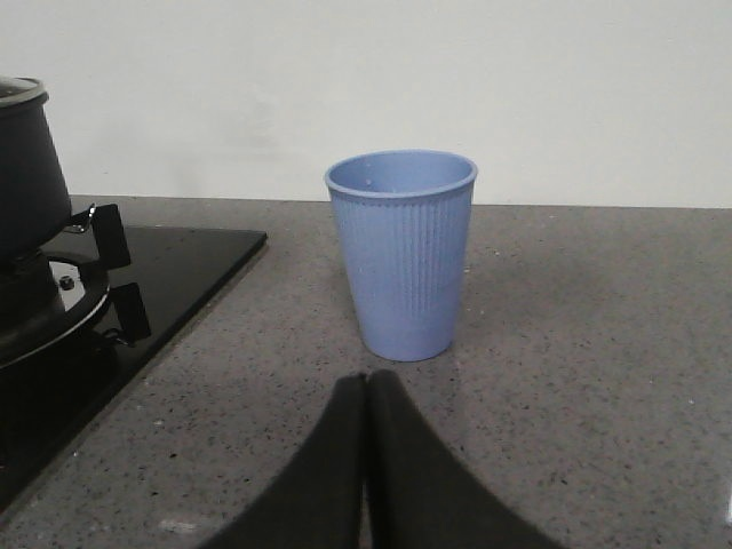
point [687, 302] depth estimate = 36.2 centimeters
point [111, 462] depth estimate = 26.4 centimeters
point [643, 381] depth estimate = 29.4 centimeters
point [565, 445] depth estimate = 25.7 centimeters
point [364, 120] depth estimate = 53.3 centimeters
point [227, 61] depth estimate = 53.9 centimeters
